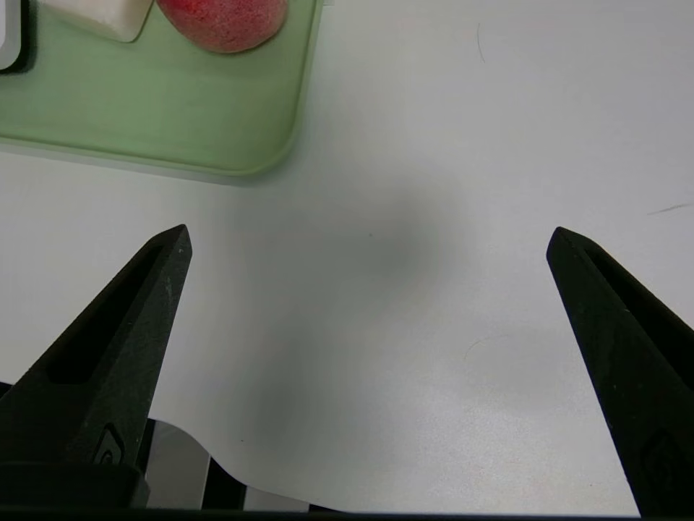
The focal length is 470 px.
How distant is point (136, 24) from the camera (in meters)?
0.266

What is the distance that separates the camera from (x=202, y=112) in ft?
0.881

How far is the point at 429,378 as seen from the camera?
0.249 meters

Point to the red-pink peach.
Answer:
[222, 18]

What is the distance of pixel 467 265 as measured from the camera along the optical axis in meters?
0.251

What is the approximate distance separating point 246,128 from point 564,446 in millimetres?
240

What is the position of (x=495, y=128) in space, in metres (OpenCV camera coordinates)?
(0.079, -0.071, 0.255)

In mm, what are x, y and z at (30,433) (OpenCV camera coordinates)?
(-44, 24, 62)

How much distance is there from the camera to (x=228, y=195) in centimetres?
26.6

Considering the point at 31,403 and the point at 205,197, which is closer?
the point at 31,403

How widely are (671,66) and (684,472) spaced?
0.828ft

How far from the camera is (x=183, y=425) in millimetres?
260

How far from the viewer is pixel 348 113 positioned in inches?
10.34

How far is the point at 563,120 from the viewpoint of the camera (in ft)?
0.825

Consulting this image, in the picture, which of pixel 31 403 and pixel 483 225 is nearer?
pixel 31 403

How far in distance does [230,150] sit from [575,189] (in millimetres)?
188

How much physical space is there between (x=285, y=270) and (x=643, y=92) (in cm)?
21.0

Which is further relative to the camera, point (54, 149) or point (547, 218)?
point (54, 149)
